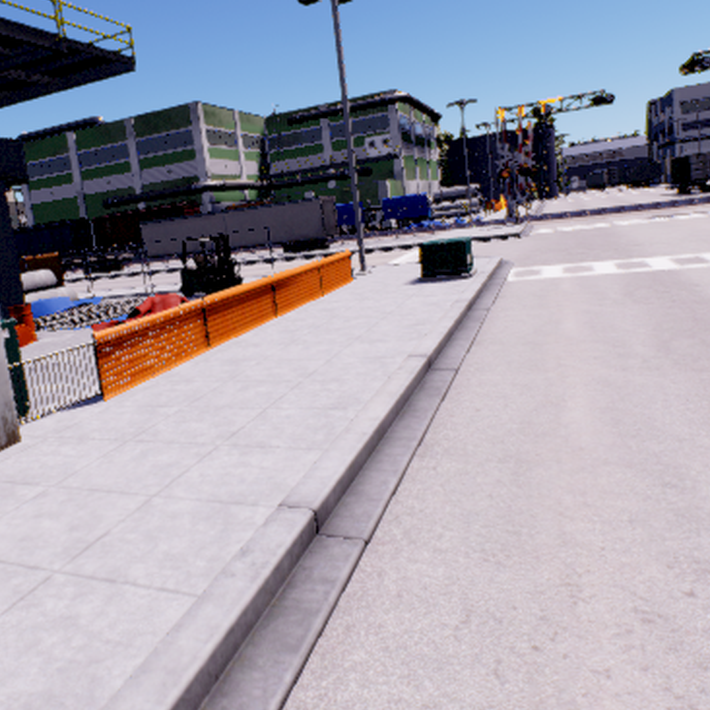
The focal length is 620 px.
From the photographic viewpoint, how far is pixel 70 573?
14.5 ft

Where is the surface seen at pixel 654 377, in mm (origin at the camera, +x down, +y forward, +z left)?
(229, 8735, -3755)

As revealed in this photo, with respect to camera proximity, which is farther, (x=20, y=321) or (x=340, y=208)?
(x=340, y=208)

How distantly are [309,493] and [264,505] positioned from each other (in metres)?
0.39

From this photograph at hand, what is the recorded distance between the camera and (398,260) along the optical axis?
29.5m

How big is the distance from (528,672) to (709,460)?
338 cm

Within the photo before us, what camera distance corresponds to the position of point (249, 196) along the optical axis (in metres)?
68.7

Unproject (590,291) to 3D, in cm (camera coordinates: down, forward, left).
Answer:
(-157, 1558, -540)

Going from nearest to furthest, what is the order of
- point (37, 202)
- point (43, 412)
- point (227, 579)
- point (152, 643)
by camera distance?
point (152, 643) → point (227, 579) → point (43, 412) → point (37, 202)

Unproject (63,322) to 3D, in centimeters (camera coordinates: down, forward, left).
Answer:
(-94, 1702, 855)

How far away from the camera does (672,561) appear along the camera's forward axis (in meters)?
4.72

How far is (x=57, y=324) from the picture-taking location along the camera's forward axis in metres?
18.3

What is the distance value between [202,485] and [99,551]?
4.04ft

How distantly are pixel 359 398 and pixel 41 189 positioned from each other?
233ft

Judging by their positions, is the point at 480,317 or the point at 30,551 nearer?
the point at 30,551

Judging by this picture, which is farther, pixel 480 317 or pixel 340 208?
pixel 340 208

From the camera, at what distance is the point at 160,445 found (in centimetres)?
692

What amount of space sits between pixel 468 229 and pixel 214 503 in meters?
40.6

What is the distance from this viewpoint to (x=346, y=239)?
48.6 metres

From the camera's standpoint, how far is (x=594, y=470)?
20.2 feet

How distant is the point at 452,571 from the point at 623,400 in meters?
4.17

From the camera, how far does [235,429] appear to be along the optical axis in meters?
7.23

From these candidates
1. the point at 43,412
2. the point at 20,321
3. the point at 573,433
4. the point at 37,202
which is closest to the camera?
the point at 573,433
